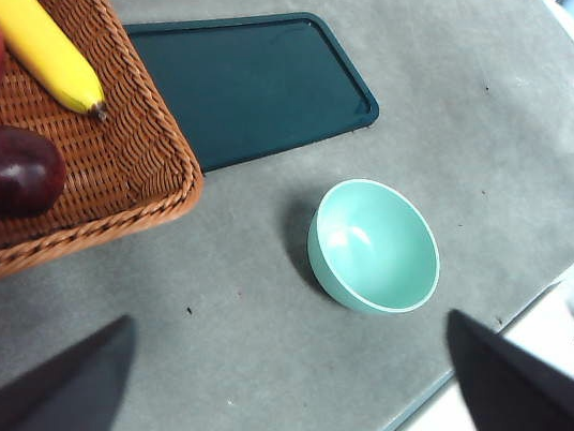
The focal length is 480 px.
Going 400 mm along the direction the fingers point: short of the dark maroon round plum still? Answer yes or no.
no
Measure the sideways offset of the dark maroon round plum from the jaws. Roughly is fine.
Best guess: 166 mm left.
